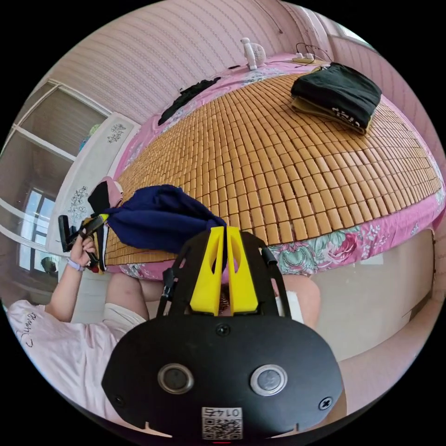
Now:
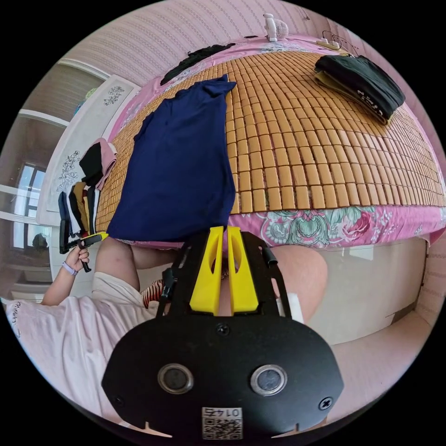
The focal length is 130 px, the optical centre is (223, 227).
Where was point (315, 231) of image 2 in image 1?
[302, 259]
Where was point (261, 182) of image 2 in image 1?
[248, 223]
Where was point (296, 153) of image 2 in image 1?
[278, 191]
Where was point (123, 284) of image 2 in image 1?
[133, 315]
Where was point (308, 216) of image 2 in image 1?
[292, 248]
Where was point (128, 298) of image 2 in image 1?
hidden
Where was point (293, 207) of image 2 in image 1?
[278, 242]
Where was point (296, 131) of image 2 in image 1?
[276, 168]
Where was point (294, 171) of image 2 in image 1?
[277, 208]
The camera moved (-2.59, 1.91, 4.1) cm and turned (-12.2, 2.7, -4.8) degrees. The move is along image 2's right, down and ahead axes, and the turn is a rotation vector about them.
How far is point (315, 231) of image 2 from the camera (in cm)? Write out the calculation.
Match in image 1: (302, 259)
Lens distortion: too large to triangulate
Estimated depth: about 19.4 cm
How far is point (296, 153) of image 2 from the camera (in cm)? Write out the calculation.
Match in image 1: (278, 191)
Lens distortion: too large to triangulate
Estimated depth: about 20.1 cm
